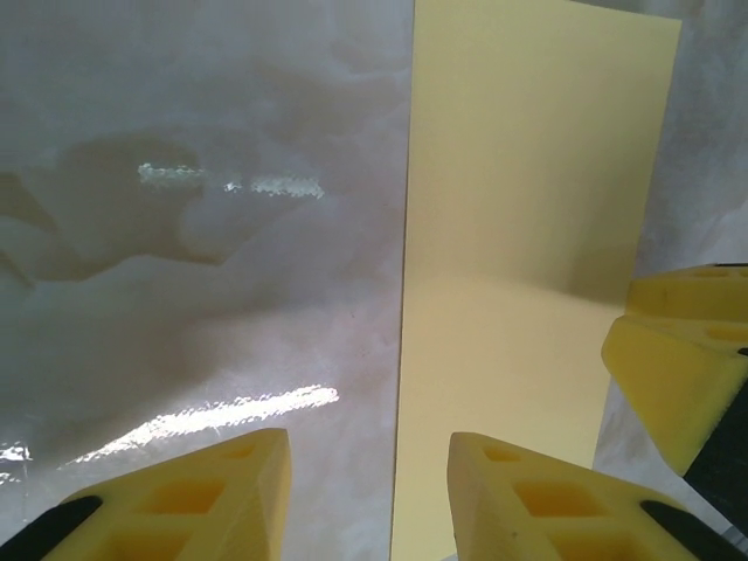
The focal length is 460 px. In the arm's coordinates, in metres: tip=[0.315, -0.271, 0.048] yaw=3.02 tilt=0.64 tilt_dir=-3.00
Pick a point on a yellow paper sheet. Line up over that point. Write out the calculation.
Yellow paper sheet: at (541, 94)
Going straight down, the gripper lands at: (293, 383)
Gap right in the image ~ 0.088 m
Gap up in the image ~ 0.075 m
Image right, in the arm's axes = (cos(yaw), sin(yaw)) = (cos(3.02), sin(3.02)) = (-0.993, 0.121)
Image up, in the arm's axes = (-sin(yaw), cos(yaw)) = (-0.121, -0.993)
Move = gap right * image right + gap up * image up = 0.088 * (-0.993, 0.121) + 0.075 * (-0.121, -0.993) = (-0.096, -0.064) m
Goal = tip + move = (0.315, -0.271) + (-0.096, -0.064) = (0.219, -0.335) m
Distance to move = sqrt((-0.096)**2 + (-0.064)**2) = 0.115 m
Lined up to begin with (within 0.02 m)? 0.115 >= 0.02, so no
